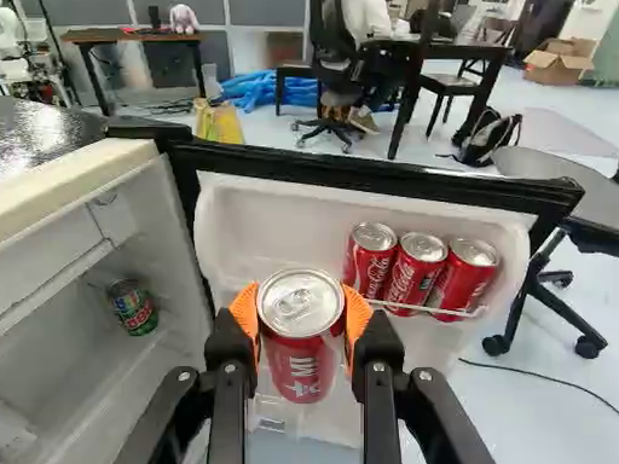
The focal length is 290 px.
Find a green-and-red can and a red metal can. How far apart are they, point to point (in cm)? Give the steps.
Green-and-red can: pixel (131, 308), depth ≈ 52.5 cm
Red metal can: pixel (301, 369), depth ≈ 18.9 cm
Offset across the image ≈ 31.3 cm
Depth offset = 52.5 - 18.9 = 33.6 cm
Total distance = √(offset across the image² + depth offset²) = √(31.3² + 33.6²) = 45.9 cm
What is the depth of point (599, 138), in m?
3.05
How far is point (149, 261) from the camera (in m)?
0.51
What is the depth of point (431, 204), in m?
0.33
